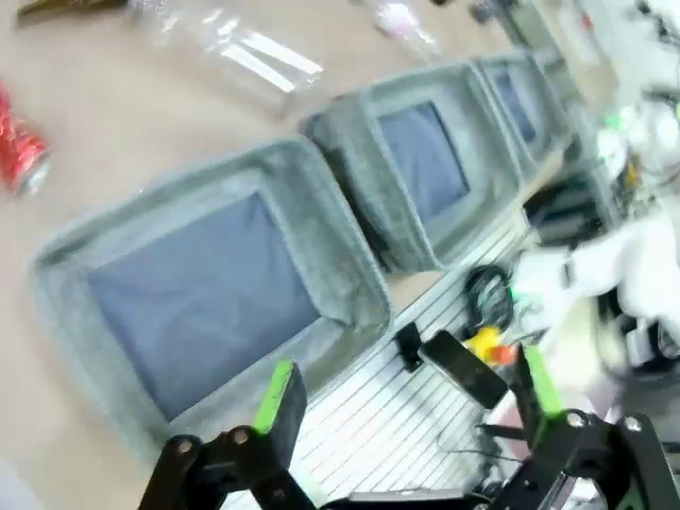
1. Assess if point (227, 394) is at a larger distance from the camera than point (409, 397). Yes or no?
No
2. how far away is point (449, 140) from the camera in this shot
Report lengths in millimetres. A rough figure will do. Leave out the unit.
588
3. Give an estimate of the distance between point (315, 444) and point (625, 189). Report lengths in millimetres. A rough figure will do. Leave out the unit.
1931
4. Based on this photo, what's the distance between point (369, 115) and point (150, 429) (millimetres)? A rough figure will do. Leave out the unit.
359
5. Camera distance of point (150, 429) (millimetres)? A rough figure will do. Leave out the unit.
286
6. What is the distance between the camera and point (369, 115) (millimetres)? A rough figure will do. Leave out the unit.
364
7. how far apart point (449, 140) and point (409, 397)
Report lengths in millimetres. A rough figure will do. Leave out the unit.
459
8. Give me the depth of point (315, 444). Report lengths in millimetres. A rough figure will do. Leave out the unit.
558
